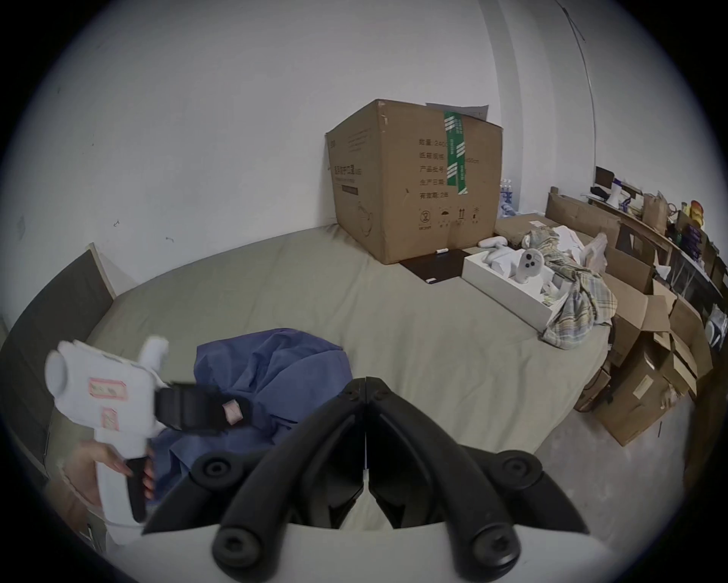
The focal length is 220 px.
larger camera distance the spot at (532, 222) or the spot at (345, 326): the spot at (532, 222)
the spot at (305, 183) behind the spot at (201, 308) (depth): 45.1 centimetres
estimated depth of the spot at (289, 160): 89.3 centimetres
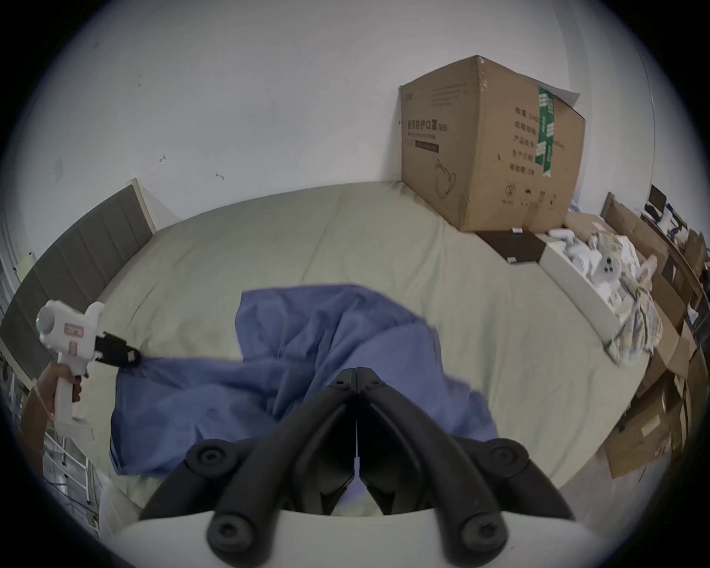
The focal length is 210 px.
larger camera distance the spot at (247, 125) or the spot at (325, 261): the spot at (247, 125)
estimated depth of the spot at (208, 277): 44.0 centimetres
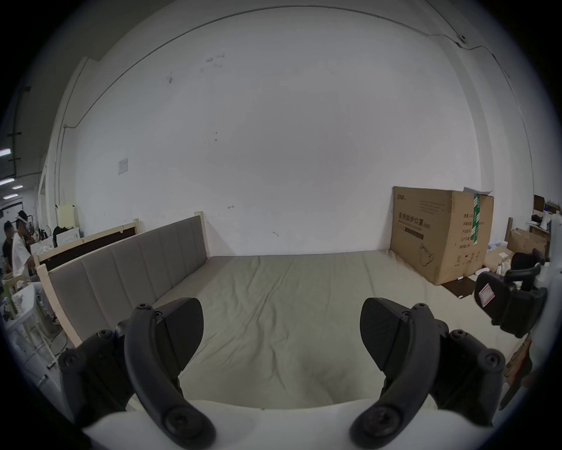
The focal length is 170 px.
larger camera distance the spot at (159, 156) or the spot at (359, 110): the spot at (159, 156)
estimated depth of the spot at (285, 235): 123.6 centimetres
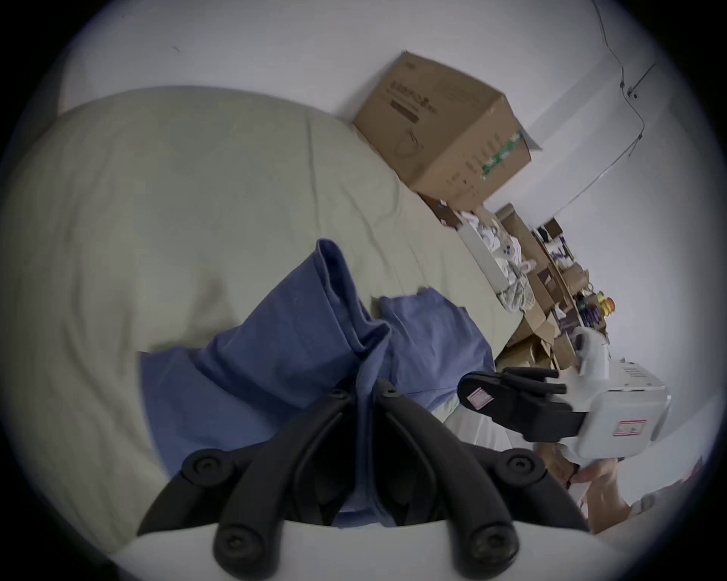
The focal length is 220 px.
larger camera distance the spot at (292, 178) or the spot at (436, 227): the spot at (436, 227)
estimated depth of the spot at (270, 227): 26.6 centimetres
